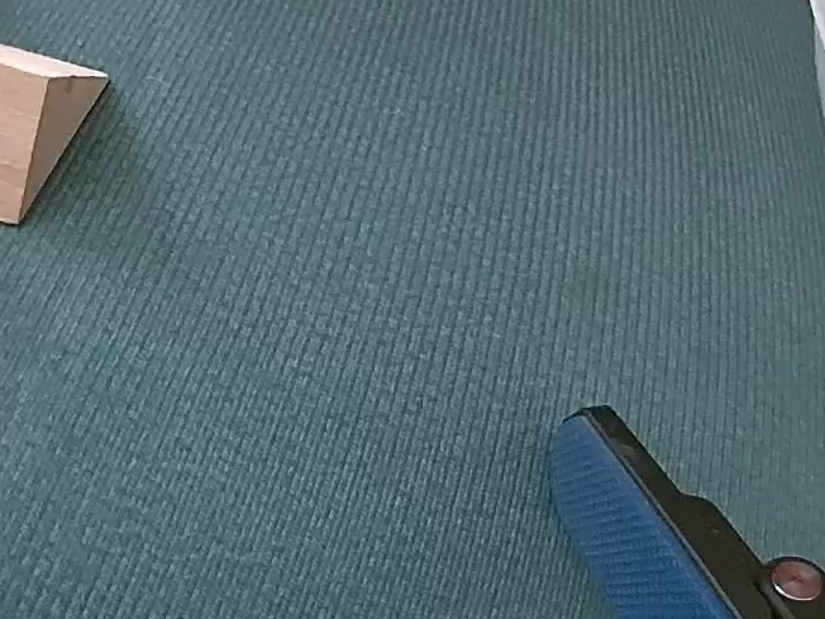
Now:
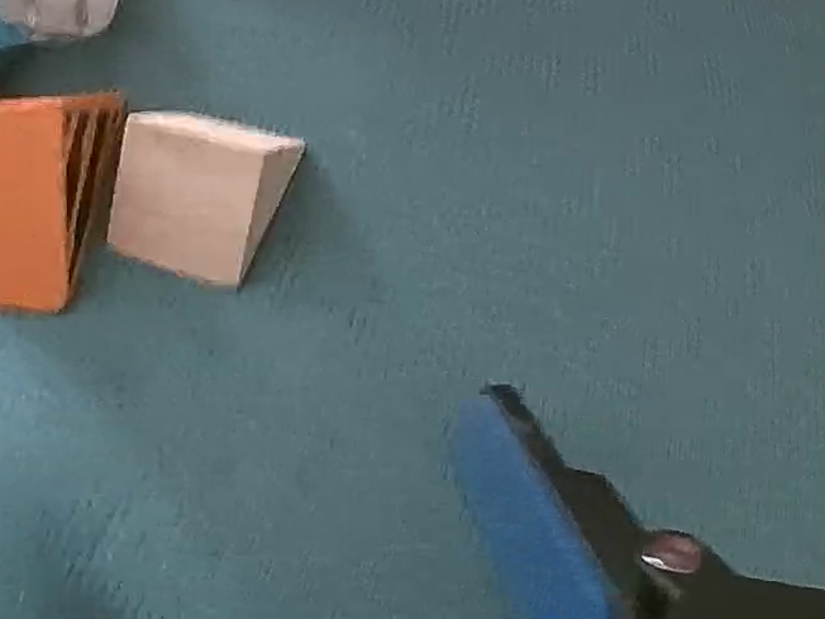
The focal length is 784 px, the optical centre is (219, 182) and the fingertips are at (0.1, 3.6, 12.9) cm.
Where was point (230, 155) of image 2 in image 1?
[15, 81]
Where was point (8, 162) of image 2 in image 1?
out of view
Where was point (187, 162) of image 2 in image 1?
out of view
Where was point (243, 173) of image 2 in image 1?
[27, 101]
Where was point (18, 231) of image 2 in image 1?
out of view
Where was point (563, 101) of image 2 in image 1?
[398, 51]
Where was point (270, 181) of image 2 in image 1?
[58, 112]
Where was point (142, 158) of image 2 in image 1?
out of view
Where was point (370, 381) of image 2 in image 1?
[149, 336]
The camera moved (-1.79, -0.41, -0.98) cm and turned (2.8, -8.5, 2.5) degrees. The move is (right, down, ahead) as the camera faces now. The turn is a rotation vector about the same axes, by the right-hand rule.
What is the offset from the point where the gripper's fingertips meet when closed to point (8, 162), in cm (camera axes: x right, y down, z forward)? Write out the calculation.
In image 1: out of view, so can't triangulate
Depth ≈ 14.8 cm
Right of the camera = (x - centre x) * depth / focal length = (8 - 219) * 14.8 / 784 = -4.0 cm
Down from the camera = (y - centre y) * depth / focal length = (162 - 182) * 14.8 / 784 = -0.4 cm
From the fingertips = (right, down, depth) - fingertips = (-4.0, -0.4, 14.8) - (0.1, 3.6, 12.9) = (-4.1, -4.0, 1.9) cm
Would closing now pinch that exact spot? no
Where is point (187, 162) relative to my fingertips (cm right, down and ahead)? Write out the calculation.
In image 1: out of view, so can't triangulate
Depth ≈ 14.5 cm
Right of the camera = (x - centre x) * depth / focal length = (187 - 219) * 14.5 / 784 = -0.6 cm
Down from the camera = (y - centre y) * depth / focal length = (162 - 182) * 14.5 / 784 = -0.4 cm
From the fingertips = (right, down, depth) - fingertips = (-0.6, -0.4, 14.5) - (0.1, 3.6, 12.9) = (-0.7, -4.0, 1.6) cm
Would closing now pinch that exact spot? no
